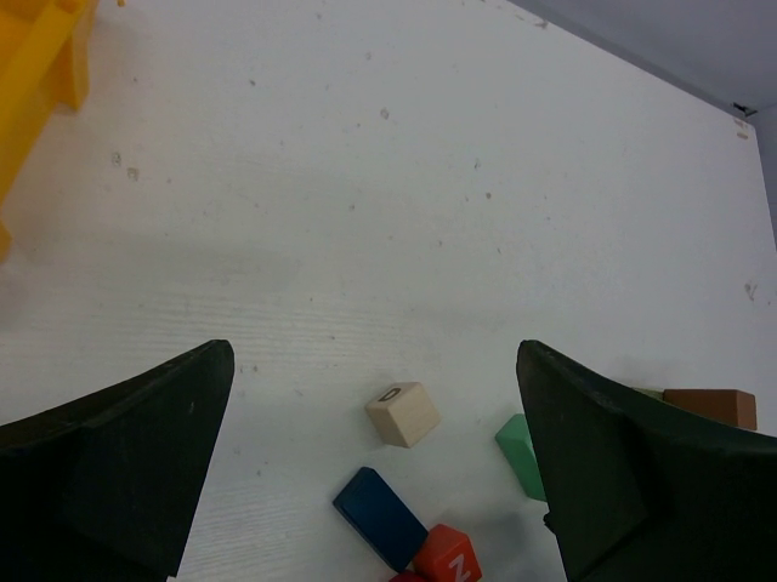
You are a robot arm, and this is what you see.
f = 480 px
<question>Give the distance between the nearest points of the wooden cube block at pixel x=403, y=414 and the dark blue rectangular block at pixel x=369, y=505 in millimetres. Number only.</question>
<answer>18</answer>
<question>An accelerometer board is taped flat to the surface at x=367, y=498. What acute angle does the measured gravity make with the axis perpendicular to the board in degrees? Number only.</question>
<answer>2</answer>
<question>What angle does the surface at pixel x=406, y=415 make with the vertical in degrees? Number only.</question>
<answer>86</answer>
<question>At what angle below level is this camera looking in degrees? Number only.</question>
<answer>59</answer>
